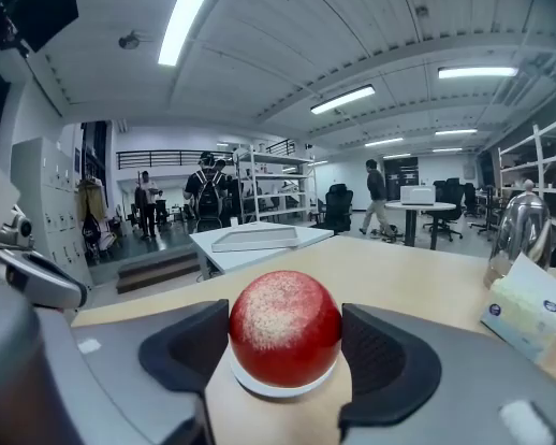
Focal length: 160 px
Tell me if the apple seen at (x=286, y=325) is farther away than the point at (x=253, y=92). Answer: no
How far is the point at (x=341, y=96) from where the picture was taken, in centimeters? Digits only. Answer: 209.0
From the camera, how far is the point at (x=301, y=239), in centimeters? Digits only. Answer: 72.4
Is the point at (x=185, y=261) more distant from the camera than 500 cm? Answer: no
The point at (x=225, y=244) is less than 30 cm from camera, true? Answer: no
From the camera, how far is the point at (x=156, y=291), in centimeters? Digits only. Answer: 166.8
